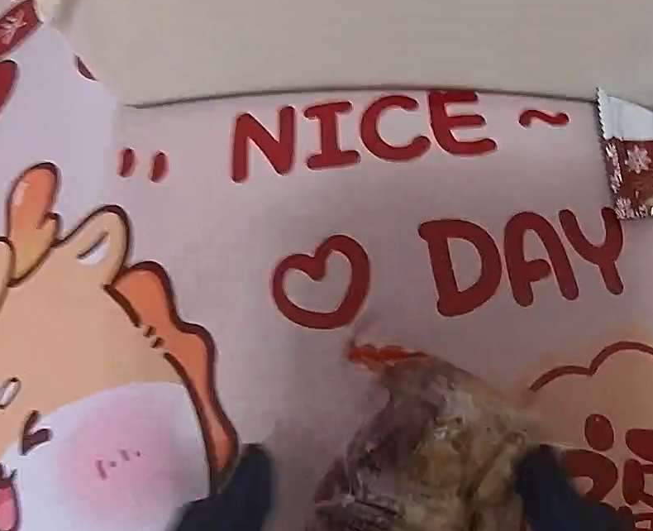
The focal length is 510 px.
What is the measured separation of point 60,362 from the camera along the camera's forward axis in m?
0.145

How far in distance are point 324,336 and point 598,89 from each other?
0.134m

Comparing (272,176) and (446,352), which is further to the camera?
(272,176)

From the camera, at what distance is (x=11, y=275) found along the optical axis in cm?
16.1

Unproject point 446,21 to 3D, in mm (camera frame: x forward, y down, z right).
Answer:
(144, -78, 35)

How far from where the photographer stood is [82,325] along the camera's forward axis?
150 mm

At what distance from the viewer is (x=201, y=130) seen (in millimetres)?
179

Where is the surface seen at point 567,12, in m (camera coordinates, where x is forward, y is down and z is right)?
(0.132, -0.082, 0.071)

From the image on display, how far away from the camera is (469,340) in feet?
0.449

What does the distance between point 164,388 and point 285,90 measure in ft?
0.367

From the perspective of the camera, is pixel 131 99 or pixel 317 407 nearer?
pixel 317 407

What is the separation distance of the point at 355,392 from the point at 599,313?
77 mm

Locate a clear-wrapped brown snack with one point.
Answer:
(428, 478)

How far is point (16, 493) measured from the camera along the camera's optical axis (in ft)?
0.418

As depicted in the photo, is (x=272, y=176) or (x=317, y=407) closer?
(x=317, y=407)

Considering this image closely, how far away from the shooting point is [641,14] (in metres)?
0.124

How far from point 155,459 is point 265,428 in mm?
34

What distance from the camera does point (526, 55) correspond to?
0.502ft
